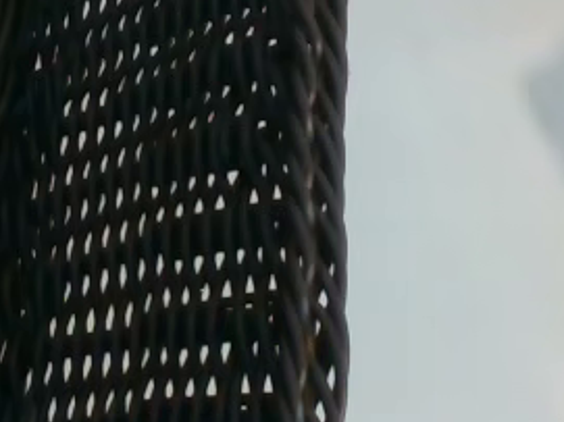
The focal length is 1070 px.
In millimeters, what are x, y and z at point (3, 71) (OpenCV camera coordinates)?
(-71, -36, 270)

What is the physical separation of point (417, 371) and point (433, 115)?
80 mm

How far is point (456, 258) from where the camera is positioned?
343mm

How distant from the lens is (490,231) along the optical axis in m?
0.353

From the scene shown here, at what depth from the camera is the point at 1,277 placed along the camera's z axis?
0.255m

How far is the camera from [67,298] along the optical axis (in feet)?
0.789

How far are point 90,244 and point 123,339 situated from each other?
0.092 ft

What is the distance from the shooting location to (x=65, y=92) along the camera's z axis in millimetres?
260

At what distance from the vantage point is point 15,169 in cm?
26.3

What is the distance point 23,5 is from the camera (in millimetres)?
276

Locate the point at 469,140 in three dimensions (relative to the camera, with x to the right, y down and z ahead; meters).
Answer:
(0.059, -0.023, 0.354)

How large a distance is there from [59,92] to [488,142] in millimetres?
155

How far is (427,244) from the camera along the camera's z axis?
13.15 inches

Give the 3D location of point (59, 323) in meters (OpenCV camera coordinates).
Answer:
(-0.050, 0.026, 0.240)

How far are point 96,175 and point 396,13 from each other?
0.134 meters

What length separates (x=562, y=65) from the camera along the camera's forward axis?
38.8 centimetres
